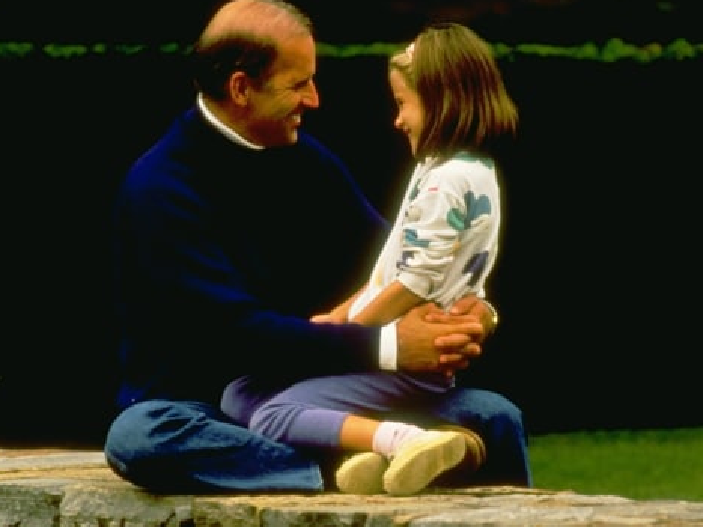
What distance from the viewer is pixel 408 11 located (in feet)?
77.4

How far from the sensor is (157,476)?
1073 centimetres

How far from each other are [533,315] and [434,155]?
10.4 m

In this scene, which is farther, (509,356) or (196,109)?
(509,356)

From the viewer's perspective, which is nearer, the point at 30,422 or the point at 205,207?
the point at 205,207

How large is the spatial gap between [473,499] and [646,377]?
11356 mm

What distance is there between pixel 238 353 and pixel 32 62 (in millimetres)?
8499

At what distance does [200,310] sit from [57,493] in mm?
848

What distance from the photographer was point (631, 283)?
2144 centimetres

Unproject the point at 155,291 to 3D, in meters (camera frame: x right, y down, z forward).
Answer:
(-0.47, 0.07, 10.84)

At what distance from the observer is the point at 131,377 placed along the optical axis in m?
11.2

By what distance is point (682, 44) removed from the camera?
68.7 feet

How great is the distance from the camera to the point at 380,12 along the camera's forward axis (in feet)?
77.3

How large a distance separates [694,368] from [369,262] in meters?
10.0

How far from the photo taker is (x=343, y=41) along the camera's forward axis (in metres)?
23.2

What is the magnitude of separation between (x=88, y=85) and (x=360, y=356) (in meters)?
8.61

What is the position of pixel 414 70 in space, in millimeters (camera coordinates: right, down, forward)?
(149, -455, 10547)

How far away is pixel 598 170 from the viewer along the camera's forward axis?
20925mm

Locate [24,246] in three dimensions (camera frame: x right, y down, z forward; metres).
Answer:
(-1.40, -0.07, 19.22)

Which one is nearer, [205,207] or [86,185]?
[205,207]

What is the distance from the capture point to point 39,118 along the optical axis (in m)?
19.1
